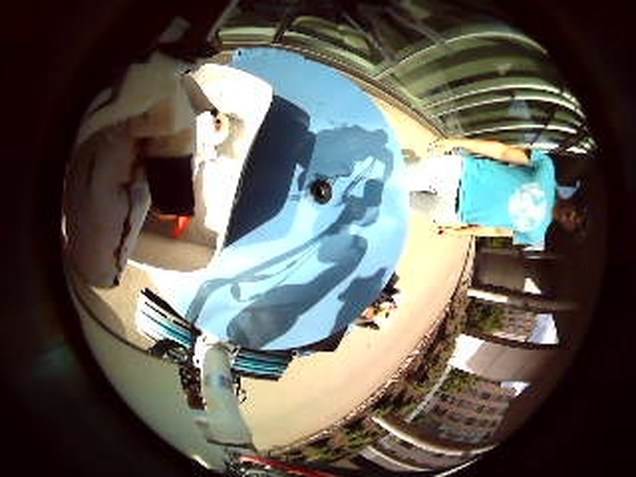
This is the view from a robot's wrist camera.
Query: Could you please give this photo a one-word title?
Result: Outdoors
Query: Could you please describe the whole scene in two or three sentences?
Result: This is a fisheye view, turned on its side, of a sunny outdoor area with a round light-blue surface in the middle, covered in dark shadows. A person in a turquoise T-shirt stands on pale ground nearby. A building and greenery can be seen beyond, and part of a pale device is in view on the left.
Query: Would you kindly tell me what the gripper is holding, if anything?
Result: Nothing that can be clearly seen.
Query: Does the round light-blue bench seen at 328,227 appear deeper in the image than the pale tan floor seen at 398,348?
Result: no
